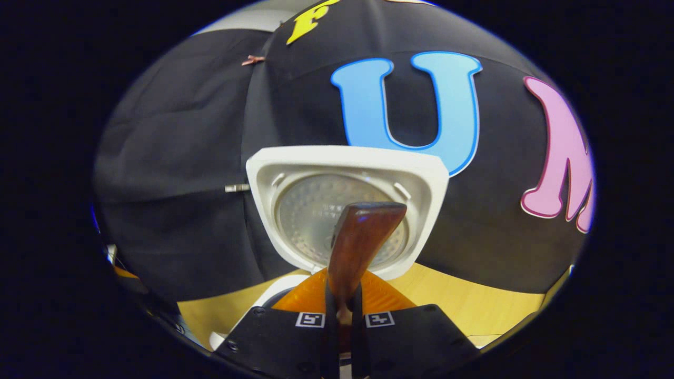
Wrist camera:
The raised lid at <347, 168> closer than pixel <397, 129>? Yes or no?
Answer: Yes
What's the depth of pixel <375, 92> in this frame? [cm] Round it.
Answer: 26 cm
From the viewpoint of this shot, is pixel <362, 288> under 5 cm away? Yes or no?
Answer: No
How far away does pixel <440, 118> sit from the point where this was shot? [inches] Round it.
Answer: 9 in
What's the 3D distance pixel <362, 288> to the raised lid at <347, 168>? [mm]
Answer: 119 mm
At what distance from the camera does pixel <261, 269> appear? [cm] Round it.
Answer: 89 cm
